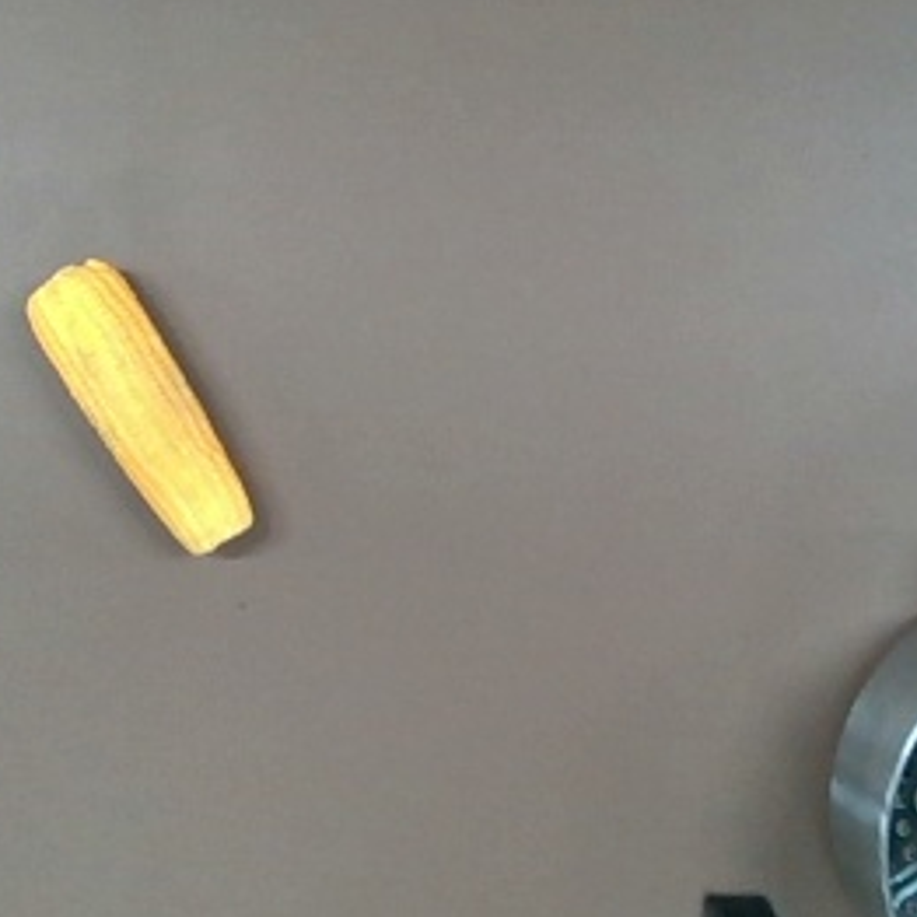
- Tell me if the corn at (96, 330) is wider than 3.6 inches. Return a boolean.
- false
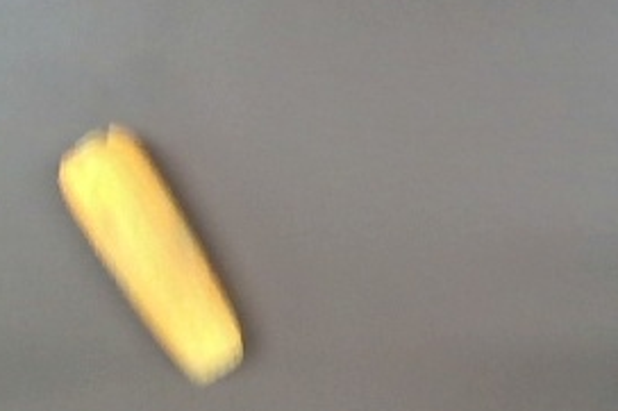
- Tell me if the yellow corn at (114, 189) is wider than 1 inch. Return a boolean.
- true
